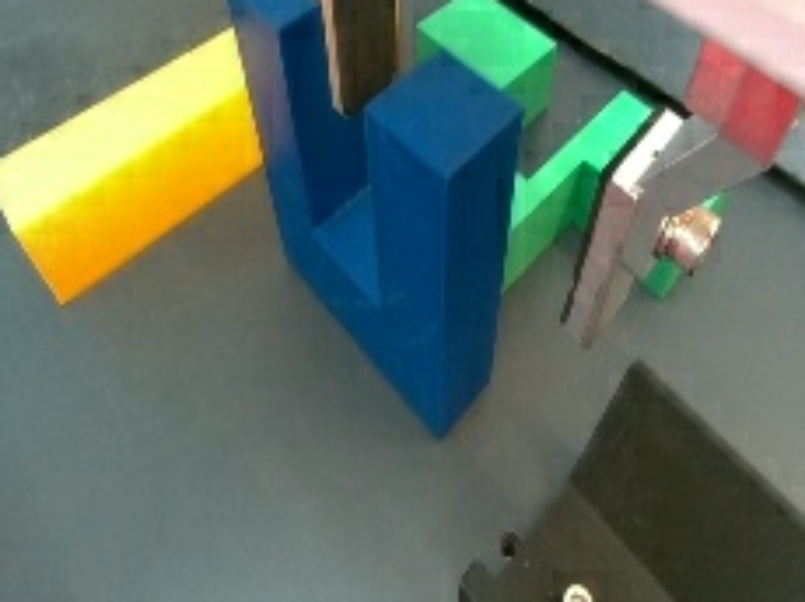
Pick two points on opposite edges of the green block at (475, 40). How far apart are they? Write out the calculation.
Actual span ≈ 6.9 cm
Endpoints: (433, 15), (550, 85)
Span in pixels = √((550 − 433)² + (85 − 15)²) = 136 px
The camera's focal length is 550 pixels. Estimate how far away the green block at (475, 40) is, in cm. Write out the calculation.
Distance from the camera = focal length × actual span ÷ span in pixels = 550 × 6.9 ÷ 136 = 27.9 cm
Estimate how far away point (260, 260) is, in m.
0.25
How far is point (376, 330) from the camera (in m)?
0.20
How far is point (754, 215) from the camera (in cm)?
26.5
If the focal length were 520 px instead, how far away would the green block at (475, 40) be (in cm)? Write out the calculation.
Distance from the camera = focal length × actual span ÷ span in pixels = 520 × 6.9 ÷ 136 = 26.4 cm
